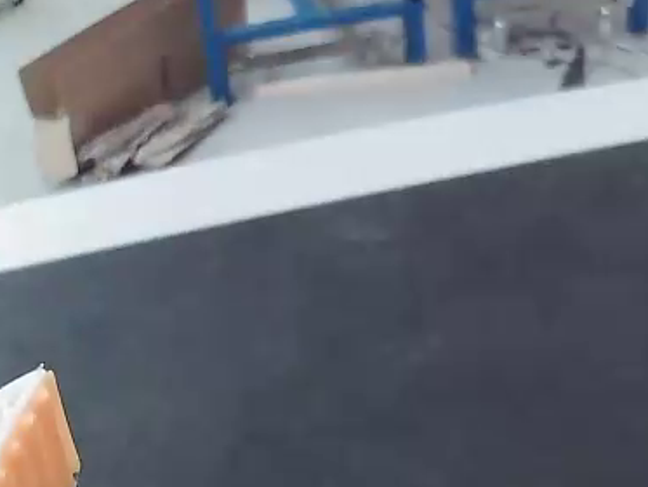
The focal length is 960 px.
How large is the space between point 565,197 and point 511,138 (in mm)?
145

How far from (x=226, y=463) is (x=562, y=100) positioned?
65.0 cm

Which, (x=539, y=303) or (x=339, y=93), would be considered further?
(x=339, y=93)

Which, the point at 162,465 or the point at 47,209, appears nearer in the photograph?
the point at 162,465

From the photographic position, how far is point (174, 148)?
2.98m

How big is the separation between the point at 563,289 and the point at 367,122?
2286mm

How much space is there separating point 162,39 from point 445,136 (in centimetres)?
234.9

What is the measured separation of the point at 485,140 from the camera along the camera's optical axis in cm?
101.2

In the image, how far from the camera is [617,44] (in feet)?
11.37

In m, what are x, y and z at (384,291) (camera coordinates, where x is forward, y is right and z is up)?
(0.786, 0.050, -0.039)

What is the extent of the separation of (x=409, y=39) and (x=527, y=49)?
0.46 m

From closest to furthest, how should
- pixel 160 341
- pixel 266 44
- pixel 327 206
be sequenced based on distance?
pixel 160 341, pixel 327 206, pixel 266 44

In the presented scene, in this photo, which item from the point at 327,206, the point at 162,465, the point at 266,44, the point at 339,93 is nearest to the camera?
the point at 162,465

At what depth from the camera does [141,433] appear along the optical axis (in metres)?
0.67

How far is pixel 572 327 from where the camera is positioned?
71.3 centimetres

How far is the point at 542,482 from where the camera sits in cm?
58.0

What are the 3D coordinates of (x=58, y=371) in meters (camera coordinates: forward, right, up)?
(0.743, -0.219, -0.103)

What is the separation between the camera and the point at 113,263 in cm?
87.5

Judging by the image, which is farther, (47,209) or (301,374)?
(47,209)

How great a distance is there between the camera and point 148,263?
86.7 cm

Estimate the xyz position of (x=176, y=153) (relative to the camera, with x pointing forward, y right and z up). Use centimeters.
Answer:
(297.3, -46.9, 27.9)

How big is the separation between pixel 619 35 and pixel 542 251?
9.964ft

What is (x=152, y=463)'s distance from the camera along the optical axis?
0.64 meters
